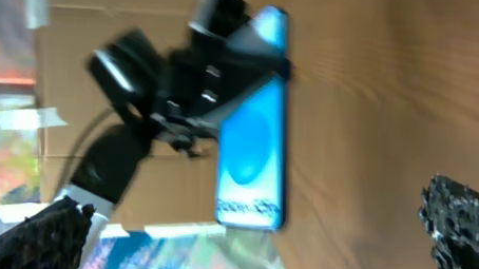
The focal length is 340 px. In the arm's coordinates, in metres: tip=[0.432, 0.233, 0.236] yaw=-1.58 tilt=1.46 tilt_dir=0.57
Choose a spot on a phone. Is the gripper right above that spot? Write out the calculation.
Phone: at (250, 168)
Spot straight below the gripper: right of the picture
Error right in the picture ≈ -0.130 m
Error up in the picture ≈ 0.058 m
Picture right, in the arm's axes = (cos(yaw), sin(yaw)) = (cos(-1.58), sin(-1.58)) = (-0.009, -1.000)
Picture up, in the arm's axes = (-sin(yaw), cos(yaw)) = (1.000, -0.009)
Move = error right × picture right + error up × picture up = -0.130 × (-0.009, -1.000) + 0.058 × (1.000, -0.009) = (0.059, 0.129) m
Target = tip + move = (0.432, 0.233) + (0.059, 0.129) = (0.491, 0.362) m
Distance to move = √(0.059² + 0.129²) = 0.142 m
Lined up (within 0.02 m)? 0.142 ≥ 0.02, so no
